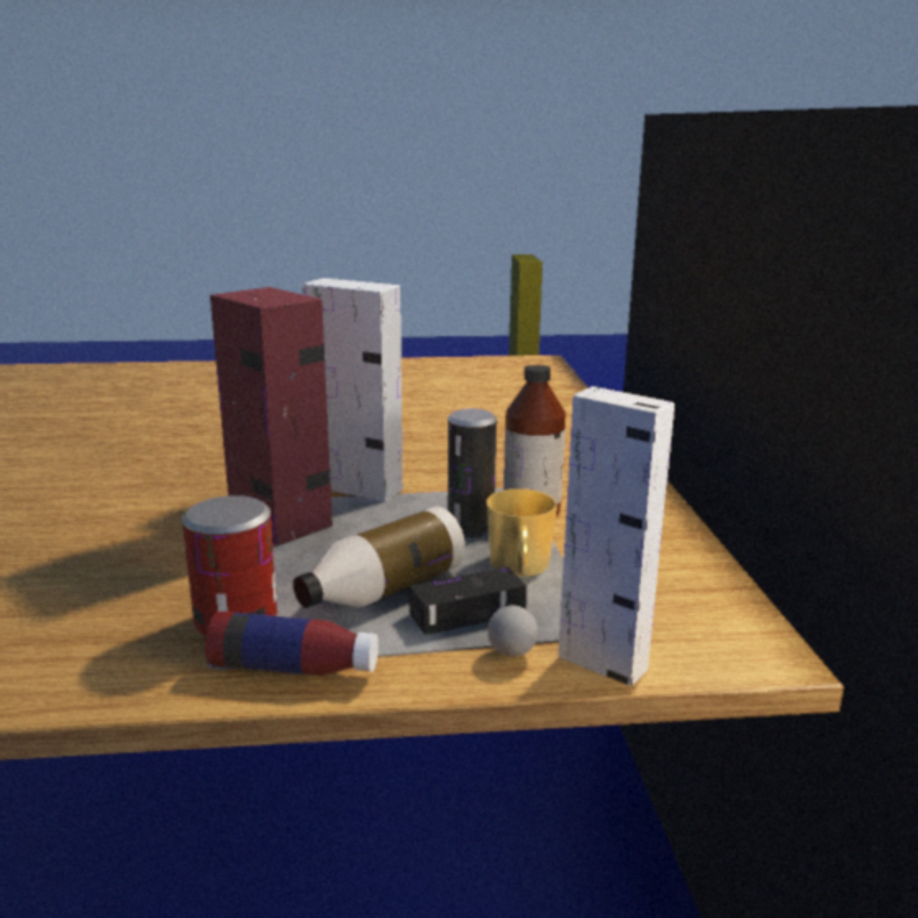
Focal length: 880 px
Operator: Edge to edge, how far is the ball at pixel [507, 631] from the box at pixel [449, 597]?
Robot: 0.032 metres
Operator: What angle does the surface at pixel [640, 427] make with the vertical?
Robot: 0°
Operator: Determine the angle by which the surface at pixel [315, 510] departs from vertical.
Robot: 0°
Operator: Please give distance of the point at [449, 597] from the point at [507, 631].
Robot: 0.076 metres
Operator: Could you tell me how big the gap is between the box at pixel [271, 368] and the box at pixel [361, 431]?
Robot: 0.054 metres
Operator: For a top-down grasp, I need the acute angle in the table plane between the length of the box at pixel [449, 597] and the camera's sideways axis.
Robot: 23°
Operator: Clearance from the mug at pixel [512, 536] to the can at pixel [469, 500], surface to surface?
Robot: 0.033 metres
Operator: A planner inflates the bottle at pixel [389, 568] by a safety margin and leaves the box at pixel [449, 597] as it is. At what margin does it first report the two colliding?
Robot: 0.017 metres
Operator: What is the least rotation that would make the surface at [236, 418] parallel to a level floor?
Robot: 90°
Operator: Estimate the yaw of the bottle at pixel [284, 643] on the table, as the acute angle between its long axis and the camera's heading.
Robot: 82°
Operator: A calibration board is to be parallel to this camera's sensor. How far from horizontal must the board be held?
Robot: 69°
